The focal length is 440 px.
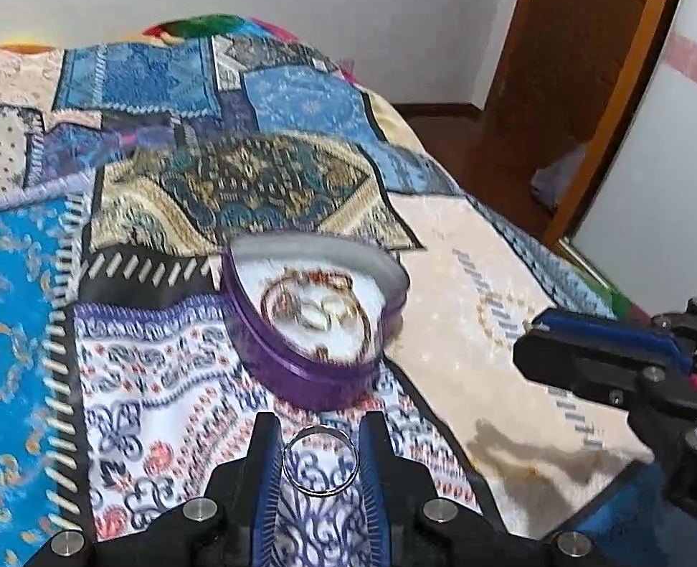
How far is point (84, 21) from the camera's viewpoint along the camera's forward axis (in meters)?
0.99

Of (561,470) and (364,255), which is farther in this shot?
(364,255)

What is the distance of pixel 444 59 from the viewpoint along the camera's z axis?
6.236 ft

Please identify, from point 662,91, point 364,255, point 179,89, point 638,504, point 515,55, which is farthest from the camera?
point 515,55

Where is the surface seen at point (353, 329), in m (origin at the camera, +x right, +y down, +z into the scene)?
(0.003, 0.022, 0.215)

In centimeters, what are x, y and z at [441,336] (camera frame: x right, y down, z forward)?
(5.7, 3.2, 26.4)

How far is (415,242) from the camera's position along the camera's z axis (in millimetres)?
333

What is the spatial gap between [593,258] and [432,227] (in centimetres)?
109.7

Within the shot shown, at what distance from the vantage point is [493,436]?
199mm

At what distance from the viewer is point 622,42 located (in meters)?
1.31

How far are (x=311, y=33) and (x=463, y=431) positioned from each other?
1.66m

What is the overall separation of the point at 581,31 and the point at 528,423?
192.6cm

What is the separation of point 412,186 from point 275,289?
0.740ft

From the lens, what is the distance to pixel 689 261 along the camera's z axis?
2.980ft

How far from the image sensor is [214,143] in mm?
317

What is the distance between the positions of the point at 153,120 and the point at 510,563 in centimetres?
60.6

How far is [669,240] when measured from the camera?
37.58 inches

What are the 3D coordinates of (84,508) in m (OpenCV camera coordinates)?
(-0.107, 0.090, 0.139)

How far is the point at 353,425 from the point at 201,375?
0.07 metres

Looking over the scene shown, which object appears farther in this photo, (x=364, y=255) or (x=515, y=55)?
(x=515, y=55)

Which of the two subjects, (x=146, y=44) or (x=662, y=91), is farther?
(x=662, y=91)

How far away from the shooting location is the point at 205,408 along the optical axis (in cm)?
18.3

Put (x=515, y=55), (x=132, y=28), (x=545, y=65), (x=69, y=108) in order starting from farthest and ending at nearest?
(x=515, y=55) → (x=545, y=65) → (x=132, y=28) → (x=69, y=108)
